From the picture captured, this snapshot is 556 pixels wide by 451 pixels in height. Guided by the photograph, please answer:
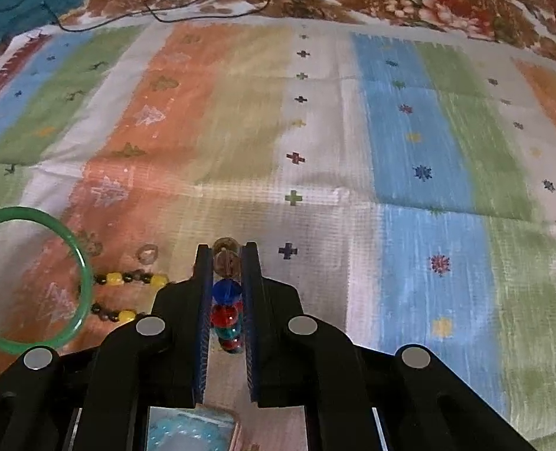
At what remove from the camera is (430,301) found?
0.292 meters

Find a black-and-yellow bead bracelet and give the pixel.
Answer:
[127,278]

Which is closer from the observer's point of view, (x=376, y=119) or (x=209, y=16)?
(x=376, y=119)

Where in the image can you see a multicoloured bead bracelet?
(228, 310)

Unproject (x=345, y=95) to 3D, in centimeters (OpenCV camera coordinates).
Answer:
(9.3, -17.0, 45.5)

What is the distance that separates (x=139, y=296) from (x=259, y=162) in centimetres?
18.3

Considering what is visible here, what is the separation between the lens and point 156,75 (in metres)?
0.476

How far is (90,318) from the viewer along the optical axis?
272 mm

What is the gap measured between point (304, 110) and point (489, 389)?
36.9 cm

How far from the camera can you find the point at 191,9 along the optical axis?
61.9 centimetres

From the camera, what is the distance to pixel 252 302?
0.094 m

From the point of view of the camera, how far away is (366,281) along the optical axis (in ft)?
0.992

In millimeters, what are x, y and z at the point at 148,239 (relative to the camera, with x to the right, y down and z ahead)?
(-120, 15, 325)

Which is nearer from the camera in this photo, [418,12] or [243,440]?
[243,440]

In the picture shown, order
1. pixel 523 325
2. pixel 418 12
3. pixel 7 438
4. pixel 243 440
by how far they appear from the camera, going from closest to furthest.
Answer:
1. pixel 7 438
2. pixel 243 440
3. pixel 523 325
4. pixel 418 12

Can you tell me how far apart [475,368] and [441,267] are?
0.327 ft

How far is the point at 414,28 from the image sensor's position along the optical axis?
23.50 inches

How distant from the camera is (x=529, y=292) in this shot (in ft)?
0.958

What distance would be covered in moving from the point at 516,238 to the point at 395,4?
574 mm
